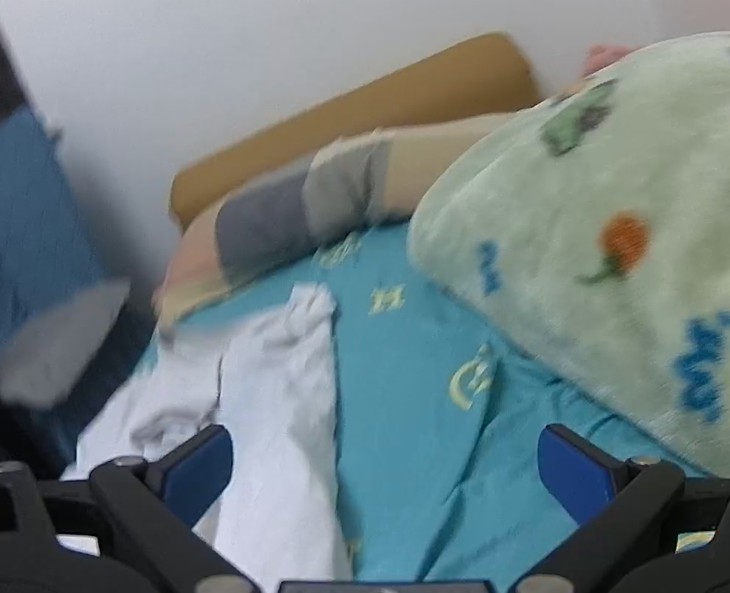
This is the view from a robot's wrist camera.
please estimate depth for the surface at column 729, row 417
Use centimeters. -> About 25 centimeters from the camera.
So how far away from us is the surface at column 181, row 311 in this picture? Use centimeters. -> Approximately 86 centimeters.
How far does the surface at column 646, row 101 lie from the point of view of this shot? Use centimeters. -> The depth is 33 centimeters.
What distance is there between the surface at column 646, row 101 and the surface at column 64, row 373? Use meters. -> The distance is about 1.03 meters.
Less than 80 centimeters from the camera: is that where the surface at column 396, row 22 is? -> No
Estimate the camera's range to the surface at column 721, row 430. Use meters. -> It's 0.25 meters away.
